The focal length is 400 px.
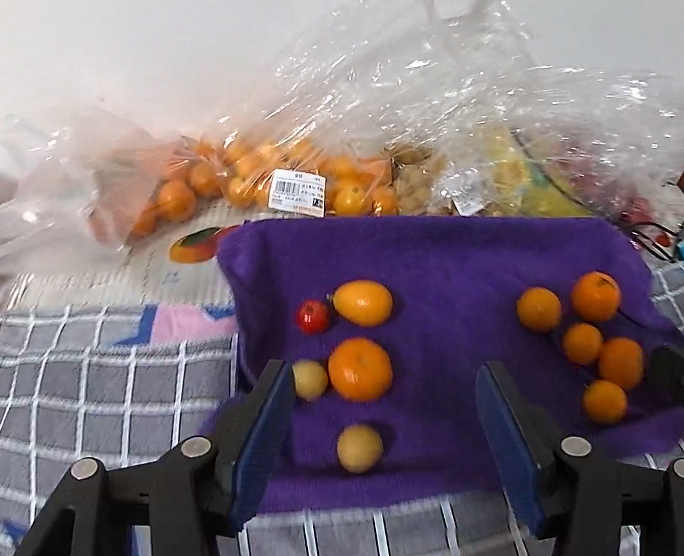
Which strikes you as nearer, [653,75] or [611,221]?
[653,75]

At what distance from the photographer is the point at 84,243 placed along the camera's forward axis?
298 millimetres

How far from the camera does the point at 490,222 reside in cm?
32.8

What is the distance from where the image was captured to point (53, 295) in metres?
0.30

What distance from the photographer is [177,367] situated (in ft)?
0.89

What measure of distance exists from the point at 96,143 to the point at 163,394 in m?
0.19

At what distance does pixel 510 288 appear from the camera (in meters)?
0.32

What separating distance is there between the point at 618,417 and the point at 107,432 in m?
0.36

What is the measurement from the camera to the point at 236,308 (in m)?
0.25

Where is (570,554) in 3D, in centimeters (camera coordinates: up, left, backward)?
(-4.5, -3.5, -4.5)

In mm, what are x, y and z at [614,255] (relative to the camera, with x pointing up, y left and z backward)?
(20, -253, -312)

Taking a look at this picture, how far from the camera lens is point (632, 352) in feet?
0.79

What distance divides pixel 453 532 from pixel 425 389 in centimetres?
10.1

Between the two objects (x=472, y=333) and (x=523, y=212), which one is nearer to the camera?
(x=472, y=333)

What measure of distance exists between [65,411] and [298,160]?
29.5 centimetres

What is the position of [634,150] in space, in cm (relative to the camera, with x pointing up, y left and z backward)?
(11.5, -25.9, -27.5)

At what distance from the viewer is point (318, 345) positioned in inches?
11.24

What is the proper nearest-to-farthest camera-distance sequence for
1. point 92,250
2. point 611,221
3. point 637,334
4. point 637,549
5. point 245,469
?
point 245,469
point 637,549
point 637,334
point 92,250
point 611,221

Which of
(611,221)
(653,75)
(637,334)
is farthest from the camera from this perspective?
(611,221)

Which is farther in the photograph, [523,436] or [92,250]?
[92,250]

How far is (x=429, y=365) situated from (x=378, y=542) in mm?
129

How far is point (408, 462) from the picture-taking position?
232 mm

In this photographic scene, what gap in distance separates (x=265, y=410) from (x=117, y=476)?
0.04 m
